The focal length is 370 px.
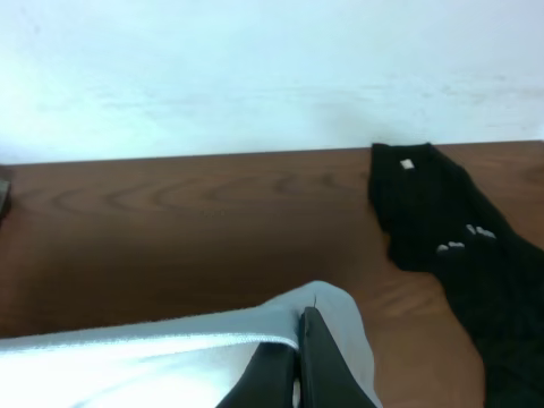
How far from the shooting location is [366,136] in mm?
729

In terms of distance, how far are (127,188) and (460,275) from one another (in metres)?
0.637

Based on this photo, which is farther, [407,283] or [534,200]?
[534,200]

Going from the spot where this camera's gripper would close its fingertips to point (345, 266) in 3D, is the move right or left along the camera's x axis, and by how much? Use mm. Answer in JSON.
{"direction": "right", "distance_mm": 117}

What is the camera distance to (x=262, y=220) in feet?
2.243

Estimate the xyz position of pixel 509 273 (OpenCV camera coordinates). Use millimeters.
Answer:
(372, 109, 547)

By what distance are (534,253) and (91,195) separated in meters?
0.808

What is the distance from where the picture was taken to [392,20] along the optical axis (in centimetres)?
53.2

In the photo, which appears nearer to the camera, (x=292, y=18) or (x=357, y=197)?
(x=292, y=18)

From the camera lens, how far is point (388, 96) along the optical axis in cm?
64.7

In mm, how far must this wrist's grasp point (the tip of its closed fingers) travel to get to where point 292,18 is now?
539

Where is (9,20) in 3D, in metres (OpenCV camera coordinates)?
(-0.382, -0.268, 0.561)

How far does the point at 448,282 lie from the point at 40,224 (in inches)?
29.32

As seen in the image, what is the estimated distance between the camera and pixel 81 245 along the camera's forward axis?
0.695 metres

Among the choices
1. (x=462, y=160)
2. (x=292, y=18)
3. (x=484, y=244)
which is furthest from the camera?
(x=462, y=160)

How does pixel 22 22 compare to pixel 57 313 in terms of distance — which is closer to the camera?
pixel 22 22

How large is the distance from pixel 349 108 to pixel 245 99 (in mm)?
192

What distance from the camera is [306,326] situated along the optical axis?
0.263 feet

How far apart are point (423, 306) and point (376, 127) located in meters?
0.347

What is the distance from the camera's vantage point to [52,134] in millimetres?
751

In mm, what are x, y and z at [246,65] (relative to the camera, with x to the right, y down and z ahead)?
(-41, -228, 606)

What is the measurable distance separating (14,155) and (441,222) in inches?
34.00

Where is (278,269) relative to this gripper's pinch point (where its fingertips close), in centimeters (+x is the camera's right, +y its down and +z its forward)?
(0.5, 7.6, 53.0)

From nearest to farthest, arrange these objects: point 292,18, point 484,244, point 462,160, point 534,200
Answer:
point 292,18
point 484,244
point 534,200
point 462,160

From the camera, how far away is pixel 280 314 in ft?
0.274

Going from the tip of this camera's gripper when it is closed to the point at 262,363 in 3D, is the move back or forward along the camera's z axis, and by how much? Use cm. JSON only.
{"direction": "back", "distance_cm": 2.9}

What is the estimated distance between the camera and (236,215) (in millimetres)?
695
